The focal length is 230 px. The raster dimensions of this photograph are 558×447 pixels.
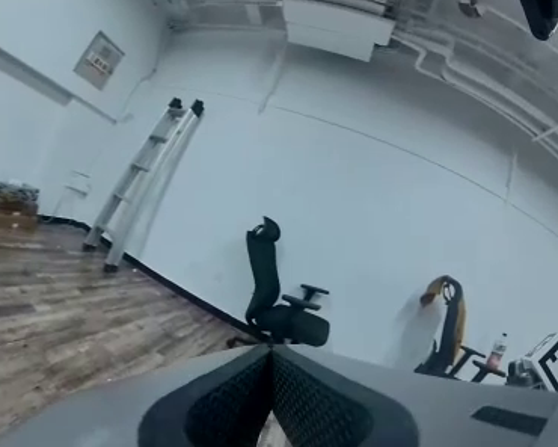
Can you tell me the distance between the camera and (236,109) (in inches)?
90.04

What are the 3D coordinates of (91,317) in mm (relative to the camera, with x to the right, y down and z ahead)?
(-1174, 585, 1106)

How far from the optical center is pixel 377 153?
6.552 ft

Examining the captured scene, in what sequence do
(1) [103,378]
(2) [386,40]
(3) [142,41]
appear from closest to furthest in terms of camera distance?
(1) [103,378] → (2) [386,40] → (3) [142,41]

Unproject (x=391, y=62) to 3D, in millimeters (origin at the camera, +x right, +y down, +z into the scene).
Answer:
(1234, -1757, 2095)

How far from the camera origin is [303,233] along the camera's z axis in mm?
2006

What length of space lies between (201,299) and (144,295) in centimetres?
54.6

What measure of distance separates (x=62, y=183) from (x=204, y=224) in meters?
1.922

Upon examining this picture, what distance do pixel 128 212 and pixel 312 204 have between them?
1726 mm

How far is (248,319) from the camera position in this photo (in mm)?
1556

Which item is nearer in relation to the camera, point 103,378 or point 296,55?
point 103,378

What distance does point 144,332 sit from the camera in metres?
1.272

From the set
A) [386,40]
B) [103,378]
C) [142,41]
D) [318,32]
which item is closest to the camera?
[103,378]

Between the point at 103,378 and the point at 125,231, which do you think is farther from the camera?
the point at 125,231

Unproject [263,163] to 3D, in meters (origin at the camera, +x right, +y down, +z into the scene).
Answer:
(-0.149, -0.573, 2.153)

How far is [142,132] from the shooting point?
2433 millimetres

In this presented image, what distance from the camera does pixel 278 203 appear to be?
6.816ft

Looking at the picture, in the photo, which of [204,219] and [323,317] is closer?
[323,317]

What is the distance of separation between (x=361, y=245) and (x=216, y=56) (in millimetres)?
2743

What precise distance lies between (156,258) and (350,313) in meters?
2.000

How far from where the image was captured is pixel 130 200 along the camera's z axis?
6.601ft

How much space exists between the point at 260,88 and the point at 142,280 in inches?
92.43

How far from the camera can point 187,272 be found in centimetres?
213.9
